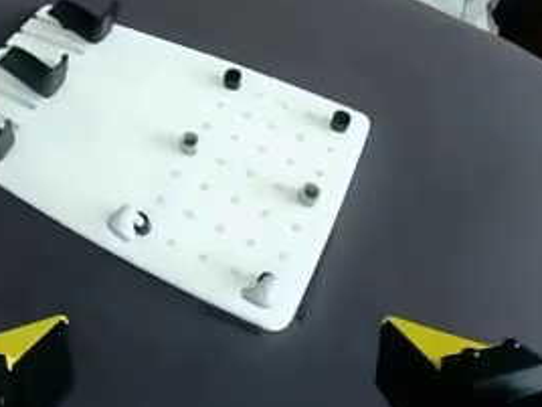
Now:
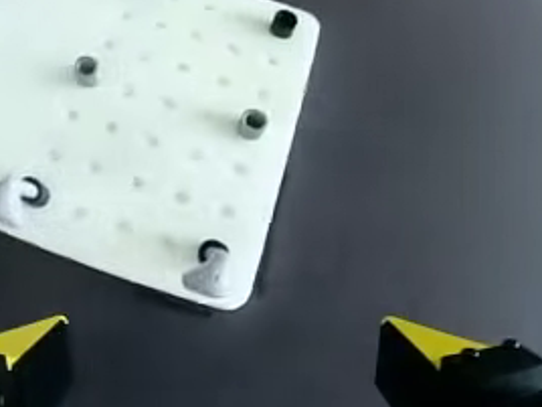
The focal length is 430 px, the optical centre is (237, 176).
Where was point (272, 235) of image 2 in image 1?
[316, 277]
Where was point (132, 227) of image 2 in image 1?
[209, 259]
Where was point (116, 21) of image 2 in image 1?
[212, 108]
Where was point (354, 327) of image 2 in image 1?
[374, 358]
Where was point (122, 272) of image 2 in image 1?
[195, 290]
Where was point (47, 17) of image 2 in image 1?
[160, 98]
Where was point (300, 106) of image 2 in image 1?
[348, 183]
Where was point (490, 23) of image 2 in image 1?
[521, 120]
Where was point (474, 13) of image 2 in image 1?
[507, 111]
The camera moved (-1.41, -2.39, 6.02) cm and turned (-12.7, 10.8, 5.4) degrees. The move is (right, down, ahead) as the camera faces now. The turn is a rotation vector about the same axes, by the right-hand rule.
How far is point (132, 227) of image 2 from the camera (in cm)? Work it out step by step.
In image 1: (209, 259)
Lens distortion: small
Without the rotation = (209, 259) rotated by (12.7, -10.8, -5.4) degrees = (130, 170)
Parallax in y = 170 - 227 = -57 px
Pixels from centre = 170 - 176 = -6 px
Depth = (focal length · move down - pixels from centre · move ahead) / parallax = (430 · (-2.39) - (-6) · 6.02) / (-57) = (-1027.7 - (-36.12)) / (-57) = -991.58 / (-57) = 17.4 cm
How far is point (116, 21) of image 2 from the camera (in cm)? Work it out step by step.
In image 1: (212, 108)
Lens distortion: too large to triangulate
Depth ≈ 20.3 cm
